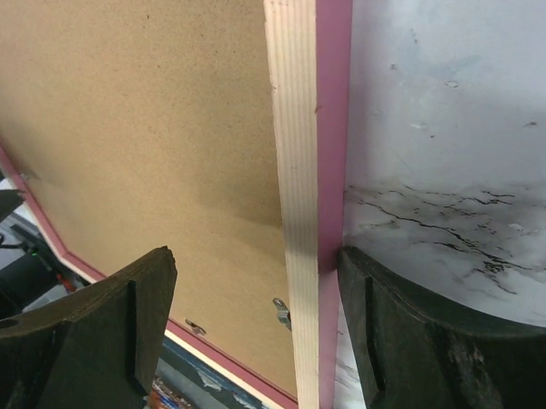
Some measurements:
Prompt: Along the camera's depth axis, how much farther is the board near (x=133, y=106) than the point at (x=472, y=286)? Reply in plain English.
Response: Around 5 centimeters, I think.

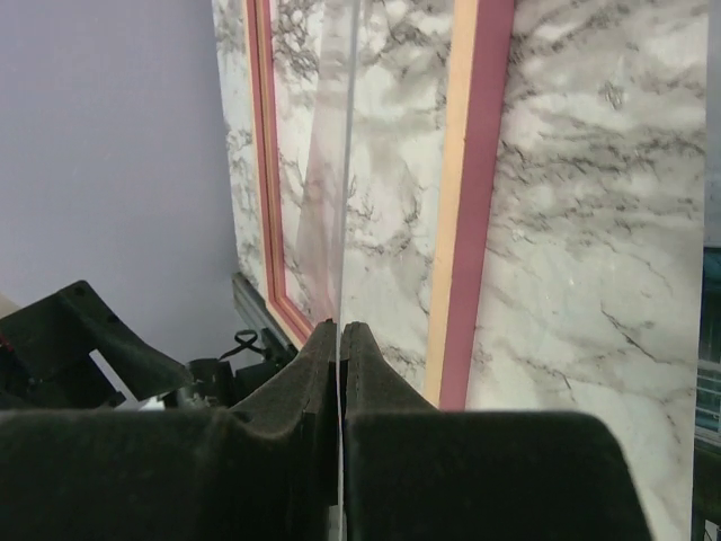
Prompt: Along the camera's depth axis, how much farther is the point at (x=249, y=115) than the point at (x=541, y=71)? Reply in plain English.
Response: Around 36 centimeters, I think.

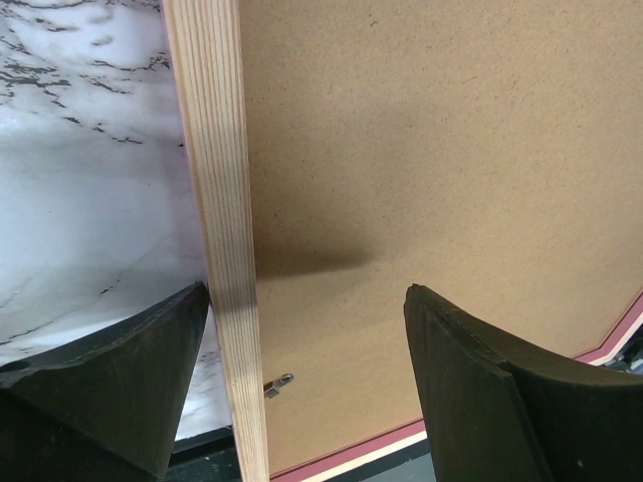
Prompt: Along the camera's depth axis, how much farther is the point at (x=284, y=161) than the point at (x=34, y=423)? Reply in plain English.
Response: Around 7 centimeters, I think.

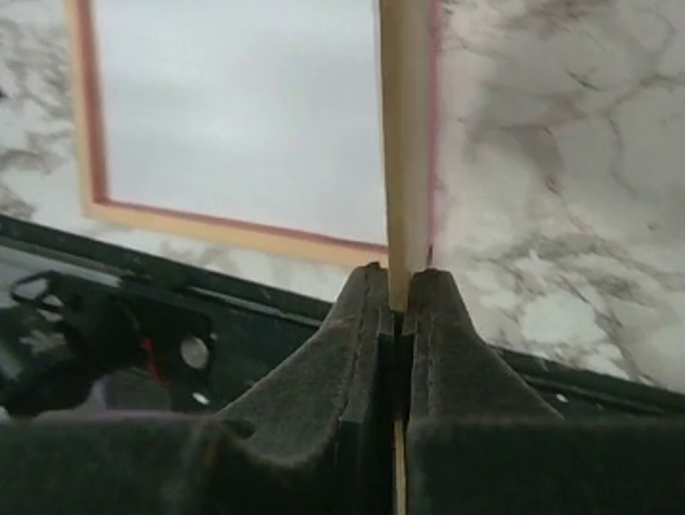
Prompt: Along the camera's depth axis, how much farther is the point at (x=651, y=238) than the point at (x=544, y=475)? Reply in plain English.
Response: Around 42 centimeters, I think.

